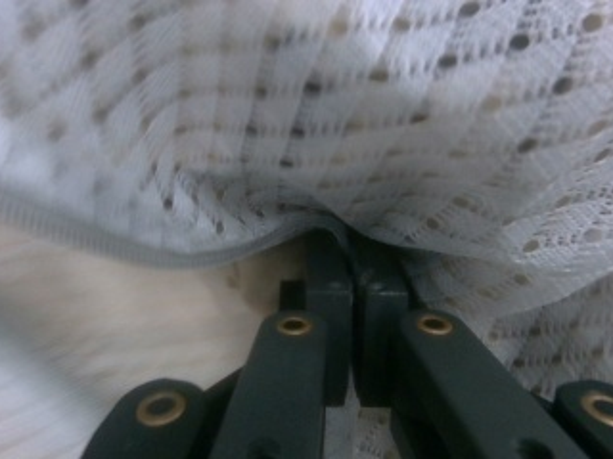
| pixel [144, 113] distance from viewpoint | 78 mm |
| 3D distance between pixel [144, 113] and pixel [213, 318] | 46 mm |
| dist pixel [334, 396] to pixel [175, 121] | 60 mm |
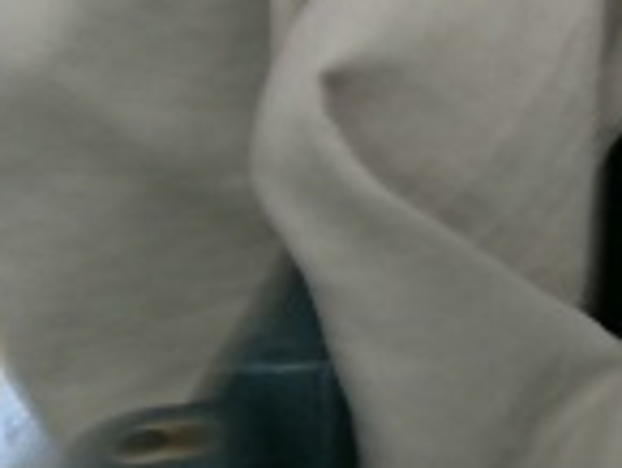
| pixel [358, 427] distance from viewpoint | 73 mm |
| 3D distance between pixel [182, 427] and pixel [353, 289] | 16 mm |
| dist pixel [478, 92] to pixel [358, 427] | 28 mm |
